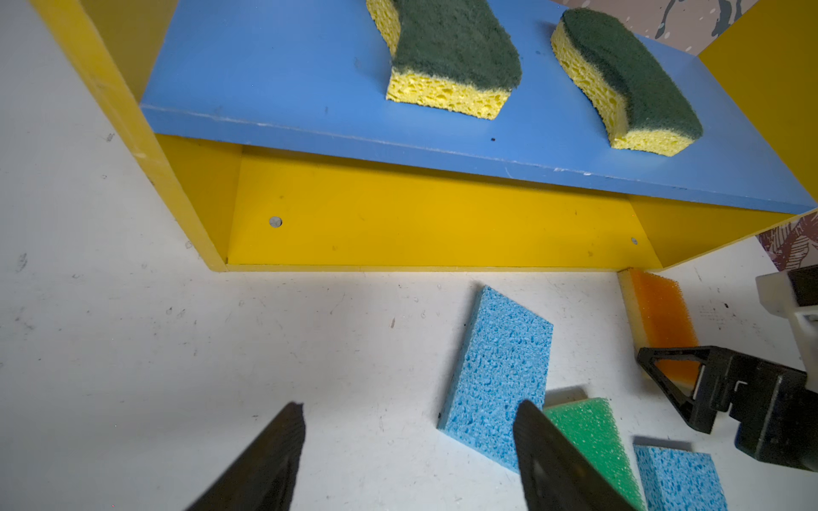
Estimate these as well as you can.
Which horizontal direction in the frame leads the blue sponge located at column 501, row 369 to the orange sponge located at column 652, row 293?
Right.
Would you say the blue board located at column 271, row 73 is farther from the viewer than the blue sponge located at column 501, row 369, or closer to the viewer?
Closer.
Depth relative to the camera, the blue board located at column 271, row 73 vs the orange sponge located at column 652, row 293: closer or farther?
Closer.
If someone slid the orange sponge located at column 652, row 293 over to the blue board located at column 271, row 73, would it travel up or down in the frame?
Up.
Horizontally in the image, which side of the blue board located at column 271, row 73 is the gripper on?
Right.
Answer up or down. In the frame, which way is the blue board located at column 271, row 73 from the blue sponge located at column 501, row 369?
Up.
